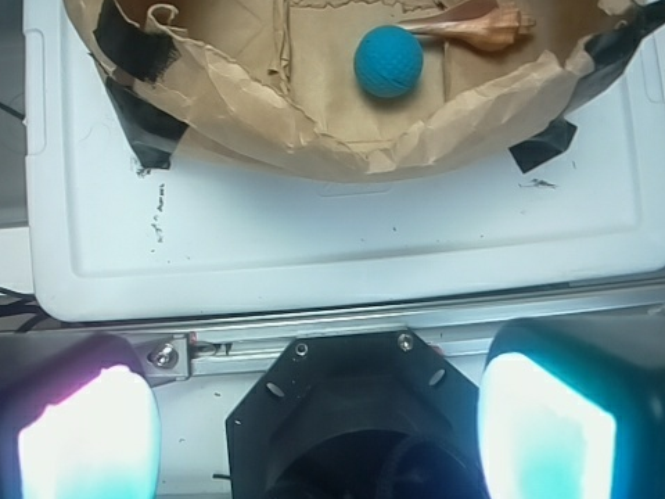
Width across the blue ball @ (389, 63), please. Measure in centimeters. 3.8 centimeters wide.
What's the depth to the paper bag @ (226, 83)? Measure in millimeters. It's 157 millimeters away.
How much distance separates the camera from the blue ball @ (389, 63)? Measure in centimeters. Roughly 25.4 centimeters.
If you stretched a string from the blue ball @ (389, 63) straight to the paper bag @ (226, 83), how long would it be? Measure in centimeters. 12.8 centimeters
